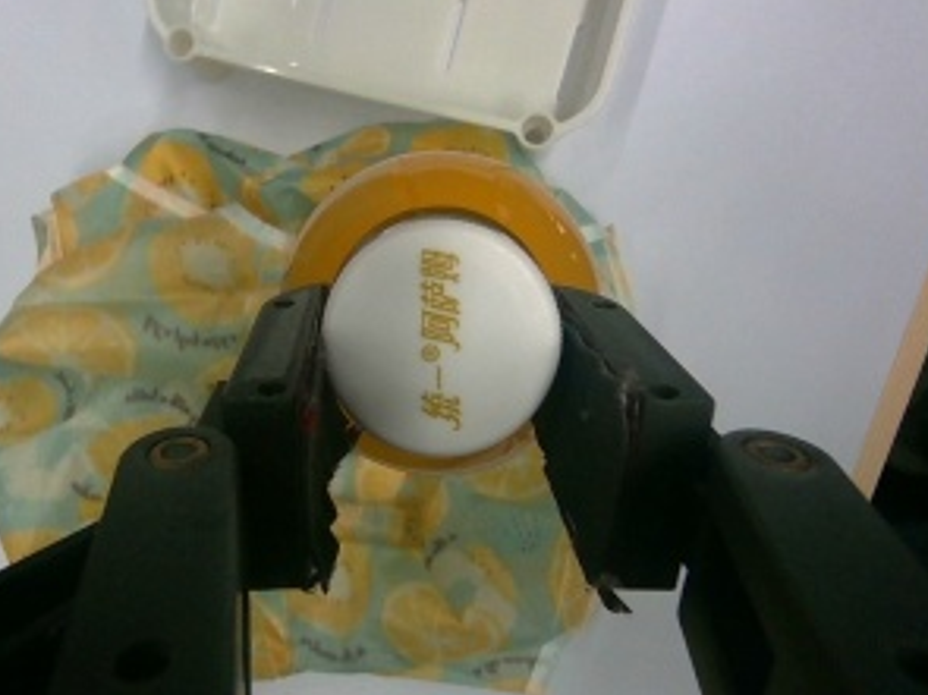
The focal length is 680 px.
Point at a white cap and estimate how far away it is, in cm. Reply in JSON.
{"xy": [441, 316], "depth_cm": 9.0}
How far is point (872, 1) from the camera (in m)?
0.288
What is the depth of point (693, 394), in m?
0.074
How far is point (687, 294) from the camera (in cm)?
31.1
